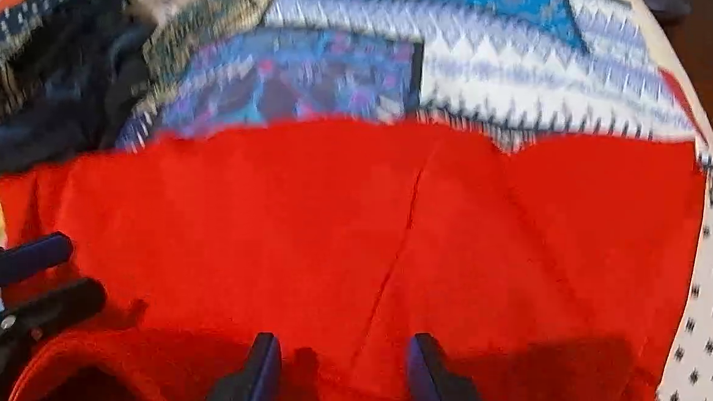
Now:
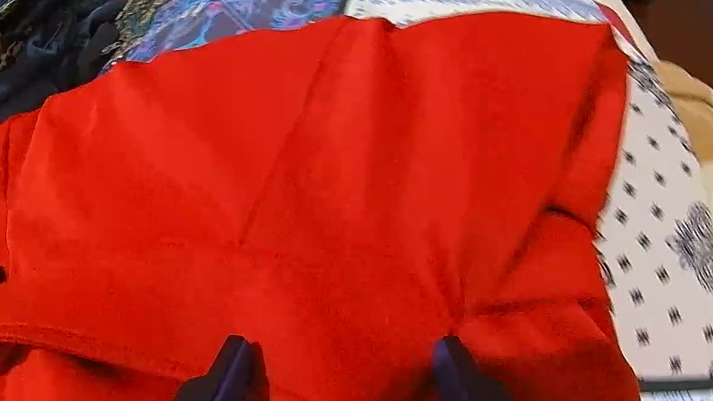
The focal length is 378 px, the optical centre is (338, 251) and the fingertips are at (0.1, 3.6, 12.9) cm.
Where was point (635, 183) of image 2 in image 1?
[695, 318]
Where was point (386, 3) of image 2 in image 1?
[461, 78]
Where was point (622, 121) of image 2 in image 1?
[695, 252]
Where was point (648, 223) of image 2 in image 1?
[701, 360]
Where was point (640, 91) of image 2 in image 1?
[710, 208]
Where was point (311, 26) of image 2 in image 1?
[400, 125]
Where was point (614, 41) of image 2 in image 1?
[697, 159]
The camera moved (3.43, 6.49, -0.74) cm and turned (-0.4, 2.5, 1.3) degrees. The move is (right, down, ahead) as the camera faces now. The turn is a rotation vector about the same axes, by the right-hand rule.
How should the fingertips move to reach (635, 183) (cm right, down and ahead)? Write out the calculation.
In image 1: (695, 318)
Lens distortion: too large to triangulate
Estimated depth: about 14.4 cm
Right of the camera: about 14.8 cm
Down from the camera: about -3.4 cm
Offset = (right, down, depth) - fingertips = (14.8, -3.4, 14.4) - (0.1, 3.6, 12.9) = (14.7, -7.0, 1.5) cm
Between the fingers? no
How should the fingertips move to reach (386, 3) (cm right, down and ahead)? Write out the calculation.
In image 1: (461, 78)
Lens distortion: too large to triangulate
Estimated depth: about 23.2 cm
Right of the camera: about 3.5 cm
Down from the camera: about -18.1 cm
Offset = (right, down, depth) - fingertips = (3.5, -18.1, 23.2) - (0.1, 3.6, 12.9) = (3.4, -21.7, 10.3) cm
Between the fingers? no
